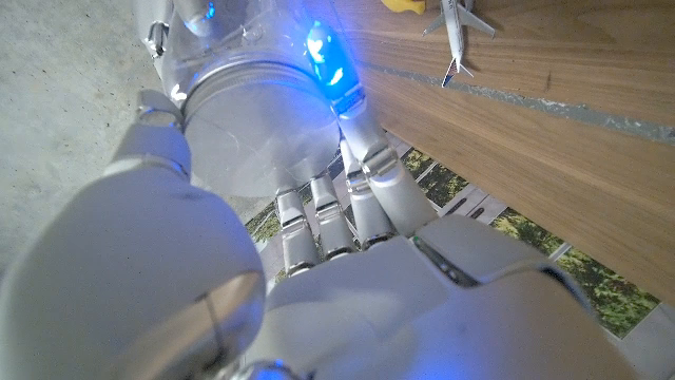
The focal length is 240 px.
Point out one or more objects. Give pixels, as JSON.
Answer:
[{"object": "lid", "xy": [237, 120]}]

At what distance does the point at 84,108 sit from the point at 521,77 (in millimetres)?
1063

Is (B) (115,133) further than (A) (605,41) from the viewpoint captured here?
Yes

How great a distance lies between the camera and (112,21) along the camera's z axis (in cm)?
65.1

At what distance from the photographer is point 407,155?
2.467 ft

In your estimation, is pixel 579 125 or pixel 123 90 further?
pixel 123 90

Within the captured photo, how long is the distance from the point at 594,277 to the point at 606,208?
136 millimetres

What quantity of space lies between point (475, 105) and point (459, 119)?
0.200 ft

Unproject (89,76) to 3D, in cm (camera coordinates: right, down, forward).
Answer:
(-69.6, -31.3, 67.7)

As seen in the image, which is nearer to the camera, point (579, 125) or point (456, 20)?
point (579, 125)

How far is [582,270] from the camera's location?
15.52 inches

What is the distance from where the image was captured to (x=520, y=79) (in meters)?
0.309

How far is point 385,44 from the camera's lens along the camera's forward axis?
52.1 centimetres

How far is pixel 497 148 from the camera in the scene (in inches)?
16.69

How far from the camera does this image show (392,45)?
502mm

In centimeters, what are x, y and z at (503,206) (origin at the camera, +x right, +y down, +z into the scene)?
(37.4, 2.2, 51.4)

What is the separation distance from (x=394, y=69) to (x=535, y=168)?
1.114 ft

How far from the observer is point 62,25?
0.617 m
